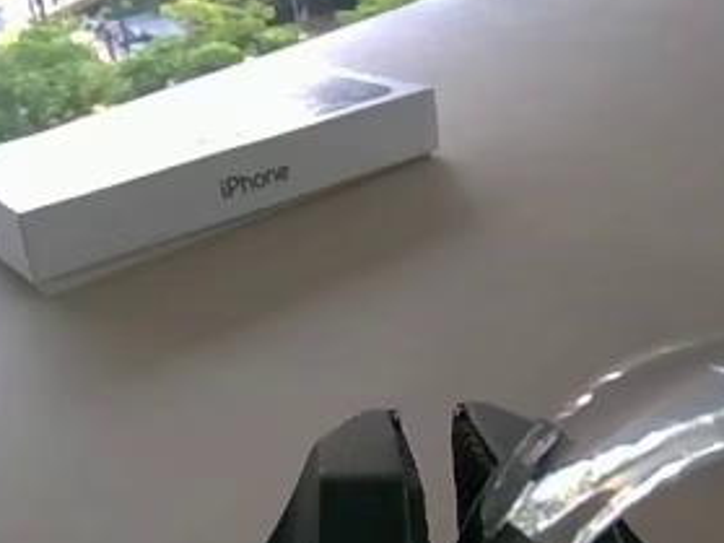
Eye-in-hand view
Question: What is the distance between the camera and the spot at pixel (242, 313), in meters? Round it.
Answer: 0.33 m from the camera.

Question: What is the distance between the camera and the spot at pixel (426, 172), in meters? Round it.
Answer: 0.42 m from the camera.

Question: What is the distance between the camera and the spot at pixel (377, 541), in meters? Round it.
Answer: 0.07 m from the camera.

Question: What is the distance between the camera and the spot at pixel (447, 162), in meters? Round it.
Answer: 0.43 m from the camera.

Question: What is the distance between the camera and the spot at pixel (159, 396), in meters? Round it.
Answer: 0.29 m from the camera.

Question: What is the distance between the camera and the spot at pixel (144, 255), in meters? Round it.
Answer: 0.38 m from the camera.

